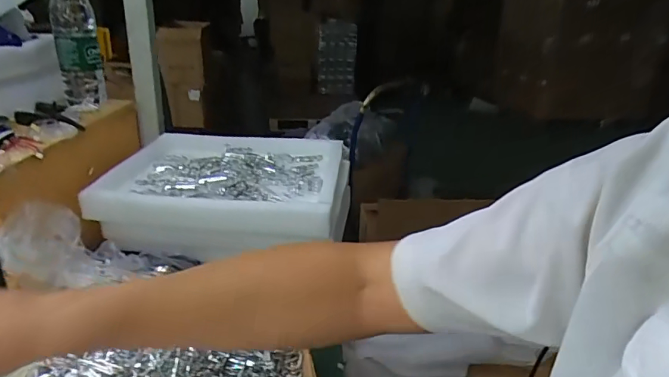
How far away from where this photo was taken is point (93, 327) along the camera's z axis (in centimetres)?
32.5

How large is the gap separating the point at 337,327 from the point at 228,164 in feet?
1.481

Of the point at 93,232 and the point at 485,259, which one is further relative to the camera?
the point at 93,232

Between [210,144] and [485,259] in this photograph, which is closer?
[485,259]

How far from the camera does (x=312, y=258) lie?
0.399 metres

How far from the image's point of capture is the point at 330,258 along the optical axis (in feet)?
1.311

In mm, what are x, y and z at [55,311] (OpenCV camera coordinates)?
(-190, 84, 316)

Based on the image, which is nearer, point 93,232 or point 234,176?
point 93,232

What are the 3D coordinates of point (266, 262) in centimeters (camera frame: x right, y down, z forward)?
(-5.8, 6.3, 39.4)

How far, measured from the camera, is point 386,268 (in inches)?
15.78

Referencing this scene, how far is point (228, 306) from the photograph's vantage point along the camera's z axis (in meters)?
0.361

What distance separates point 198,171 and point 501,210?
561 millimetres

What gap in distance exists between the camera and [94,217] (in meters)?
0.655

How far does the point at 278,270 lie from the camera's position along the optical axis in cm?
38.8

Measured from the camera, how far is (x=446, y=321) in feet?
1.125

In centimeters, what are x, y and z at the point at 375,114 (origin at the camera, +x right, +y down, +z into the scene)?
(19.2, -34.3, 214.0)

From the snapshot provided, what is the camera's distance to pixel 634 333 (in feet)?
0.818

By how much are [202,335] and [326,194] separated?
34.4 cm

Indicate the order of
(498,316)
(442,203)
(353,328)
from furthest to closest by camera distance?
(442,203) → (353,328) → (498,316)

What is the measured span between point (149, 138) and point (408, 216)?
42.75 inches

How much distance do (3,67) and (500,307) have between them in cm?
76.2

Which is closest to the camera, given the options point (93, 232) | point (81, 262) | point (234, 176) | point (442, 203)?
point (81, 262)

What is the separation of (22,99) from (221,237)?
39.0 centimetres
